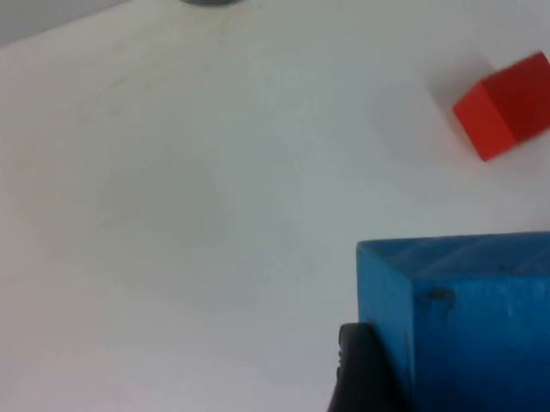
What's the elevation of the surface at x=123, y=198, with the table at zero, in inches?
approx. 0.0 inches
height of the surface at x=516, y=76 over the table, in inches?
approx. 1.9 inches
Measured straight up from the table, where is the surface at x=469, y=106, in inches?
approx. 1.0 inches
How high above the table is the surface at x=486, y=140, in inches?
approx. 0.8 inches
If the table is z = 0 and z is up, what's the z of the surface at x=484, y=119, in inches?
approx. 1.3 inches
